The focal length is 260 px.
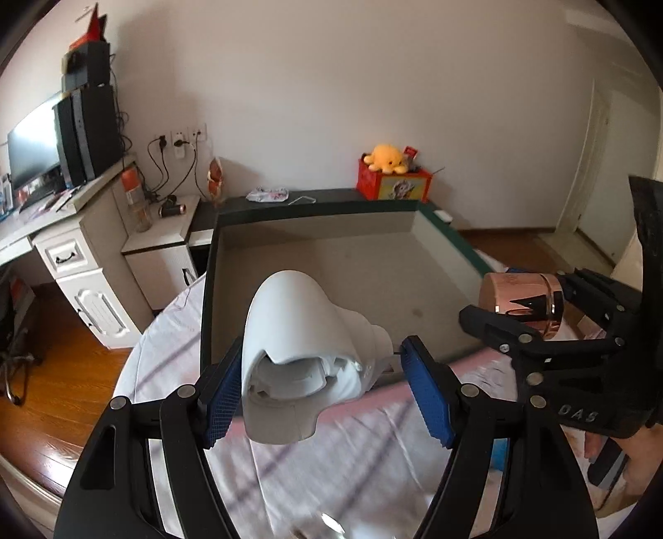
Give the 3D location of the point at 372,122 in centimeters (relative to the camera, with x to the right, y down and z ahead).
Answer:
(22.7, -72.2, 106.7)

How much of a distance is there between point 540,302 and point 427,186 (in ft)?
3.872

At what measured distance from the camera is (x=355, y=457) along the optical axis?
14.6cm

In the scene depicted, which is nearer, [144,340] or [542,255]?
[144,340]

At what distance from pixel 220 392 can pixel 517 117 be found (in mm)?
2068

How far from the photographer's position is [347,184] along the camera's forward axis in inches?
49.64

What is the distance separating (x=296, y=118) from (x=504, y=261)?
170.4 cm

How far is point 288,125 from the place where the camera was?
39.01 inches

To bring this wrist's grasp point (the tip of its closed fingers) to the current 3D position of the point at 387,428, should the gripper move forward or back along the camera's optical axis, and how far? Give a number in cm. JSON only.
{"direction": "forward", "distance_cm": 3.4}

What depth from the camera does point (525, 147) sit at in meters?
1.311

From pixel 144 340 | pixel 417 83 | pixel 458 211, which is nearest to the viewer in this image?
pixel 144 340

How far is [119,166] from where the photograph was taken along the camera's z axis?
72.0 cm

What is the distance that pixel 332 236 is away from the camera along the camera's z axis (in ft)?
1.105

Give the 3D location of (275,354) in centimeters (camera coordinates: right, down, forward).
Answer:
(-1.5, 2.5, 7.6)

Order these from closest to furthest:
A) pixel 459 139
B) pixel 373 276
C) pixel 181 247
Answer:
1. pixel 373 276
2. pixel 181 247
3. pixel 459 139

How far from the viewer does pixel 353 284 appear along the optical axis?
280mm

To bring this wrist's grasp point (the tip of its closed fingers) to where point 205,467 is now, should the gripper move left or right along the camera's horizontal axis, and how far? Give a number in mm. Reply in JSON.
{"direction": "left", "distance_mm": 29}

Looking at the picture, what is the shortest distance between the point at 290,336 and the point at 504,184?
208.4cm

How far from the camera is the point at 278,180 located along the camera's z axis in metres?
1.152

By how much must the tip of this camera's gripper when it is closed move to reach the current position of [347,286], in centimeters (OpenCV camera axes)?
(2.5, -2.0, 14.6)

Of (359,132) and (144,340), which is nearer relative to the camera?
(144,340)

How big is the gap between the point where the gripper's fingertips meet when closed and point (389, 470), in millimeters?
116

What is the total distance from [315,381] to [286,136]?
114.6cm

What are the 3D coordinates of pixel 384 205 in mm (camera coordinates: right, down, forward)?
(80, -90, 330)

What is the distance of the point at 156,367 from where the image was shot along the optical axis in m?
0.182

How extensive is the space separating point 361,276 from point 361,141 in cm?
105.9

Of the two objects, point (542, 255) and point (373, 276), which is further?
point (542, 255)
